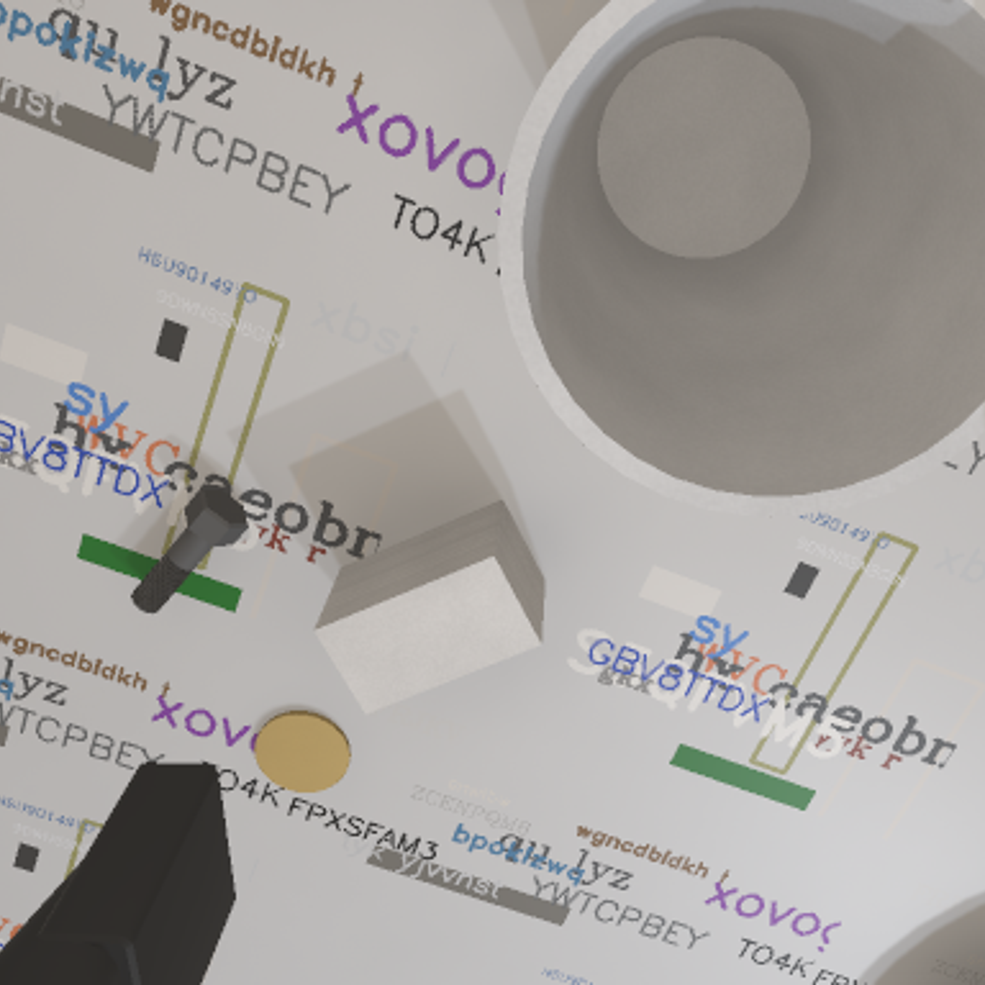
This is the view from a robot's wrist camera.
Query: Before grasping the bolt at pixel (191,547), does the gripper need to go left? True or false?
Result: True.
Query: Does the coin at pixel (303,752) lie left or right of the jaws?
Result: Left.
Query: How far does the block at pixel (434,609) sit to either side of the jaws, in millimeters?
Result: Left by 46 mm.
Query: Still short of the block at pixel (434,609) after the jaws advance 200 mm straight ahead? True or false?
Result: False.
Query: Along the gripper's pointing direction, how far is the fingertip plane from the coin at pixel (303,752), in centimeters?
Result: About 14.3 cm.
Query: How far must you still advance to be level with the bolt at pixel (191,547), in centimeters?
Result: About 13.6 cm.
